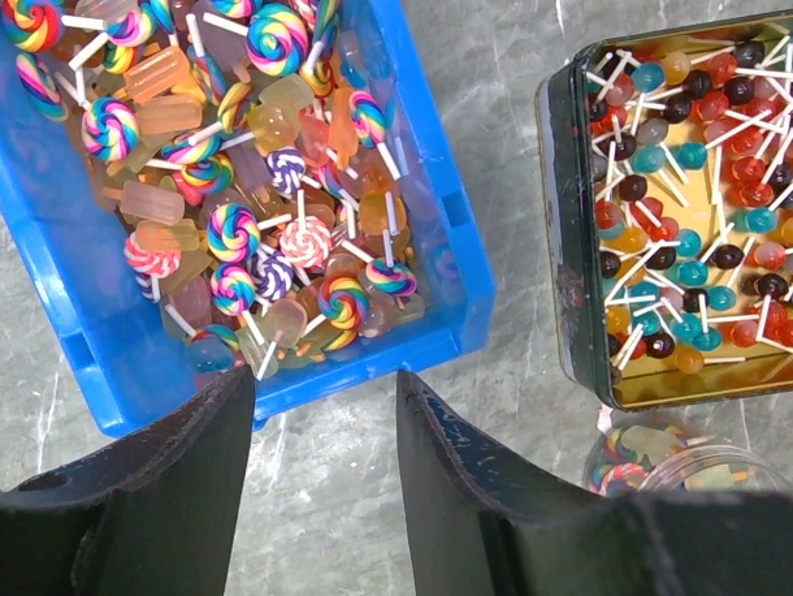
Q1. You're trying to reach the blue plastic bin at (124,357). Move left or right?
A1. left

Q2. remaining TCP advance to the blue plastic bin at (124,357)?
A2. about 4.5 cm

